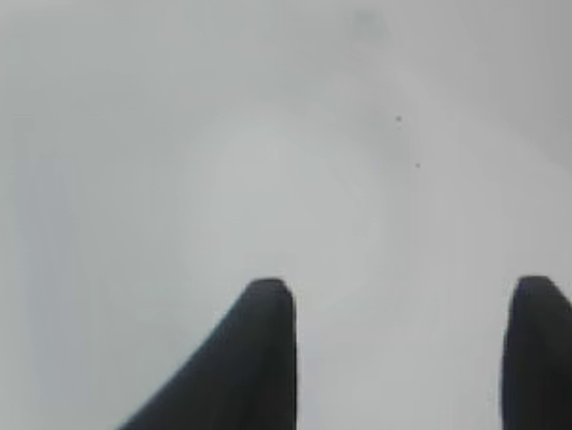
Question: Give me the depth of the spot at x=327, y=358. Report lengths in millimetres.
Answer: Approximately 400 millimetres.

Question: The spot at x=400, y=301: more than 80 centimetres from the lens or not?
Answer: No.

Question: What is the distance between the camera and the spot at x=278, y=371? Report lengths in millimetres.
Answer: It's 105 millimetres away.

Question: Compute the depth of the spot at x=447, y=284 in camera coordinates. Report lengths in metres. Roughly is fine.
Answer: Approximately 0.40 metres.

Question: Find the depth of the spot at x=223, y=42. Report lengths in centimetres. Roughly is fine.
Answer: Estimated at 45 centimetres.

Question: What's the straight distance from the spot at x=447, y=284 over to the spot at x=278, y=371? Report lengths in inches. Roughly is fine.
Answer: It comes to 12 inches.

